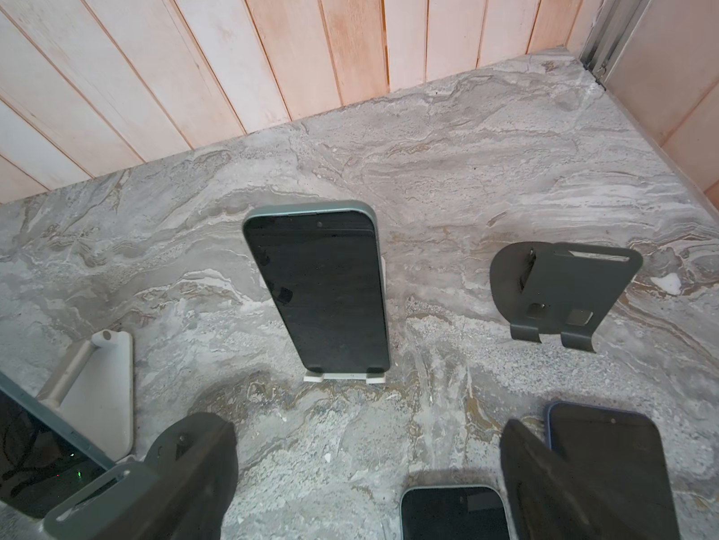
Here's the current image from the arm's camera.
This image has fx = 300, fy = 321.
Prompt: From the viewpoint of the camera, is the white phone stand at column 86, row 392 to the right or left of the dark phone at column 461, row 512?
1. left
2. right
Response: 1

Prompt: Moving the black stand at column 557, row 285 horizontally to reach the white phone stand at column 86, row 392: right or left?
1. left
2. right
Response: 1

Prompt: Starting at the black stand at column 557, row 285 in the picture, would you move down or up to reach the white phone stand at column 86, row 392?
1. down
2. up
Response: 1

